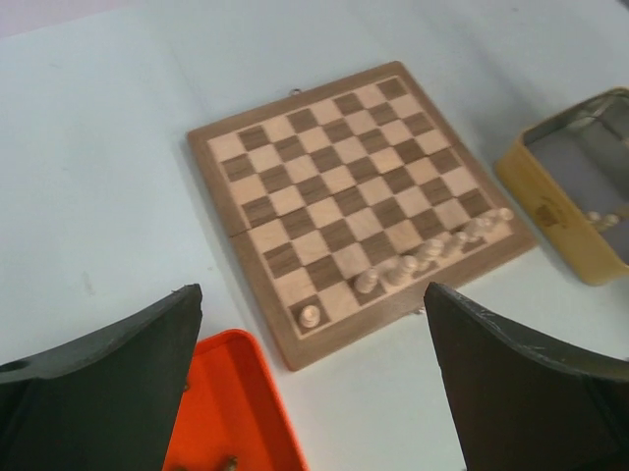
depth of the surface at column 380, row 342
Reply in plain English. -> From the lens, the surface at column 380, row 342 is about 37.7 centimeters away.
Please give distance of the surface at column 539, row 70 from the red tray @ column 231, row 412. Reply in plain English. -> A straight line from the surface at column 539, row 70 to the red tray @ column 231, row 412 would be 58.5 centimeters long.
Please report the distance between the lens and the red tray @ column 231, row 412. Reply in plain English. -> The depth at the red tray @ column 231, row 412 is 34.3 centimeters.
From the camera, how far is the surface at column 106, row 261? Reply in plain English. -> In this image, the depth of the surface at column 106, row 261 is roughly 39.2 centimeters.
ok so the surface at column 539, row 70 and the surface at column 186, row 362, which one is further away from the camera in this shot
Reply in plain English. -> Of the surface at column 539, row 70 and the surface at column 186, row 362, the one with the larger depth is the surface at column 539, row 70.
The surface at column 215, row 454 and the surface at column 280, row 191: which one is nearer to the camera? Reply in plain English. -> Of the two, the surface at column 215, row 454 and the surface at column 280, row 191, the one nearest the camera is the surface at column 215, row 454.
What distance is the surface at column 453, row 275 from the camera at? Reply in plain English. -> The surface at column 453, row 275 lies at roughly 38.2 centimeters from the camera.
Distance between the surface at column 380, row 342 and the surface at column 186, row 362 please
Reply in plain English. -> From the surface at column 380, row 342 to the surface at column 186, row 362 it is 27.5 centimeters.
